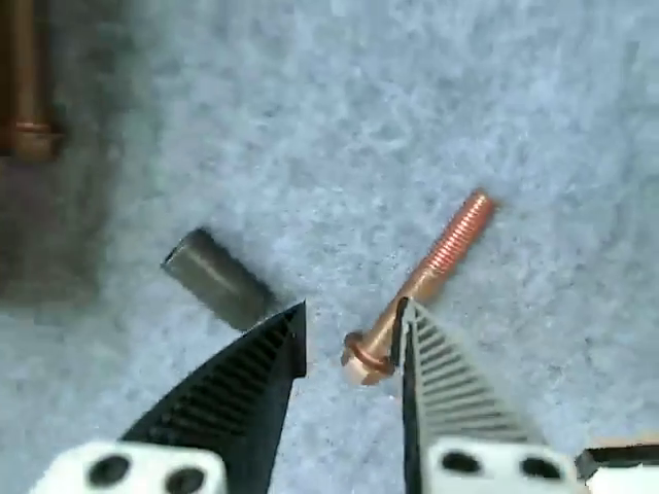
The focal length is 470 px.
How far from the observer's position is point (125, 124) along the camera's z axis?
0.13 m

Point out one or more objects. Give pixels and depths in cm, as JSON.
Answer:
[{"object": "copper bolt", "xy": [424, 276], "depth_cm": 14.8}, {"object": "loose dark sleeve", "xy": [215, 278], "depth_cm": 14.0}]

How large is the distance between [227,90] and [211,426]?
0.08m

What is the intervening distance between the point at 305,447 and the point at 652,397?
13.1 cm

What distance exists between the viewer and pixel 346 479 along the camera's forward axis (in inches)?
7.65

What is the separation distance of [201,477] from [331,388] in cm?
10.7

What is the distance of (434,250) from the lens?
14.5cm

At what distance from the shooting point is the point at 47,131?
127mm

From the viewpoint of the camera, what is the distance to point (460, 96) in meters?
0.12

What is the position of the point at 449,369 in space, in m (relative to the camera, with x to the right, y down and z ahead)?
(0.026, 0.026, 0.095)

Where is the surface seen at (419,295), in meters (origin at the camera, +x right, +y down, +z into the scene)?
(0.032, 0.018, 0.150)

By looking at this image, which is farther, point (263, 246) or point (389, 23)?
point (263, 246)

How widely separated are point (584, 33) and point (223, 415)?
12.3cm

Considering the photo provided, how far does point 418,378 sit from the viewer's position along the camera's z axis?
92 mm

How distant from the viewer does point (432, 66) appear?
0.12 metres

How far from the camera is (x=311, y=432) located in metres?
0.18

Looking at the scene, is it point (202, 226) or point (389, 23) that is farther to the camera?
point (202, 226)
